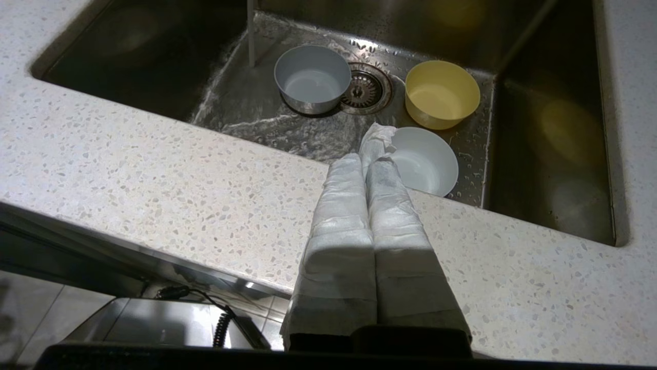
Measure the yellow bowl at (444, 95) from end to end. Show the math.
Real size ≈ 11.4 cm
Edges: (405, 95), (479, 95)
Size in pixels = 479 - 405 = 74 px
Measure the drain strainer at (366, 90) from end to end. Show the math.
Real size ≈ 7.3 cm
Edges: (349, 86), (391, 96)
Size in pixels = √((391 - 349)² + (96 - 86)²) = 43 px
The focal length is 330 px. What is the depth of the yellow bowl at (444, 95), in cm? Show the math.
Depth = focal length · real size / size in pixels = 330 · 11.4 / 74 = 50.8 cm
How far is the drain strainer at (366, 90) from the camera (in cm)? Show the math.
Depth = focal length · real size / size in pixels = 330 · 7.3 / 43 = 56.0 cm
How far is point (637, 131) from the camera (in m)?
0.275
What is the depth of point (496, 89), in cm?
56.4
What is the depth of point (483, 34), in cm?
53.1
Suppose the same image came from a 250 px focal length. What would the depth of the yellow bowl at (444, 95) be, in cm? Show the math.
Depth = focal length · real size / size in pixels = 250 · 11.4 / 74 = 38.5 cm
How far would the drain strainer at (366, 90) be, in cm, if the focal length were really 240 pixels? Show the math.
Depth = focal length · real size / size in pixels = 240 · 7.3 / 43 = 40.7 cm
